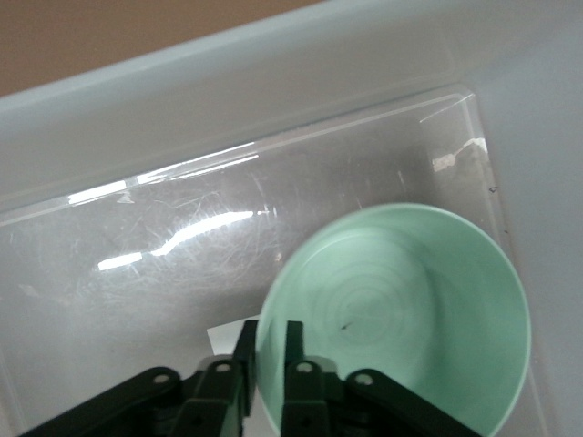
**Tell me the distance from the viewpoint to the bowl located at (401, 319). I need it in centimetres.**
19.2 cm

**Who is nearer to the camera, pixel (170, 222) or pixel (545, 77)?**
pixel (545, 77)

**Where along the depth axis is pixel (363, 338), counting from the camera? I need it in centimetres.**
19.3 cm

**Say whether pixel (467, 238) sits closer to the lens than pixel (539, 324) does.**
yes

**Please tell me the depth of pixel (561, 106) as seen from the camera. I need it in centimetres.**
14.6 cm

**I'd like the distance from the camera to pixel (277, 319). I need it in centimetres.**
15.9 cm

